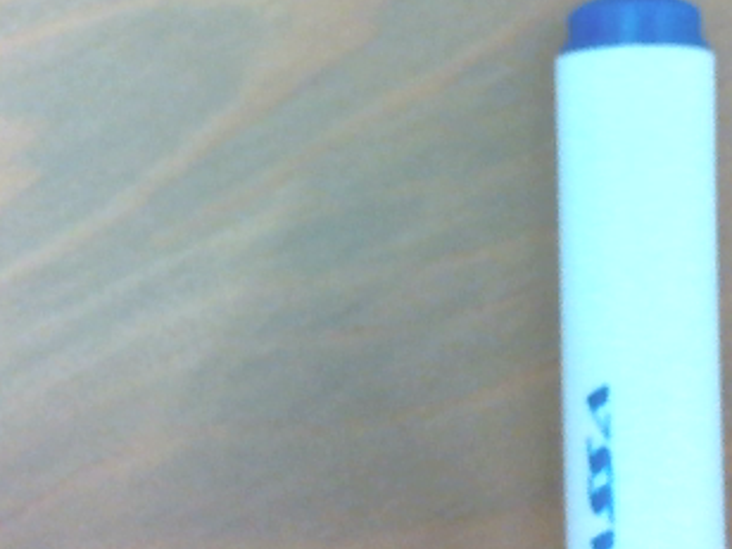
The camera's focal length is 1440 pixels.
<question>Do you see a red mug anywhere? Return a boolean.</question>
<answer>False</answer>
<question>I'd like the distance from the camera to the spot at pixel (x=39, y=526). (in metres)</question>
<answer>Roughly 0.145 m</answer>
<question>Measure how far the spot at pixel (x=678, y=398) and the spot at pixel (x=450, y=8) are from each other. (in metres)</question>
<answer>Roughly 0.047 m</answer>
